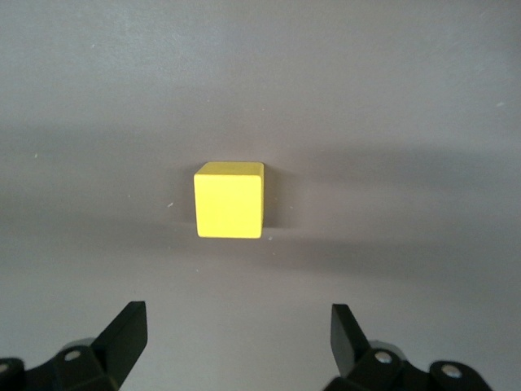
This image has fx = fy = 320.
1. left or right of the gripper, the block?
Left
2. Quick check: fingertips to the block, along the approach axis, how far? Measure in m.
0.076 m
